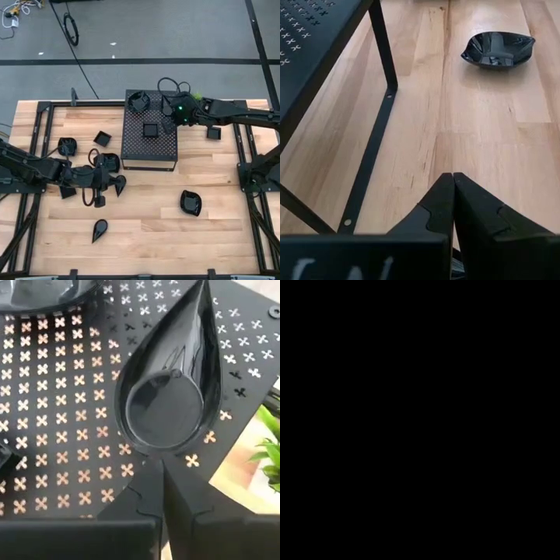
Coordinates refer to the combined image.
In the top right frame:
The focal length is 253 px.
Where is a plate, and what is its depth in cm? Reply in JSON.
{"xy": [498, 48], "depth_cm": 36.1}
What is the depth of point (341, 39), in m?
0.18
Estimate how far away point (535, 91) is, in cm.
33.1
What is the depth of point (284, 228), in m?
0.23
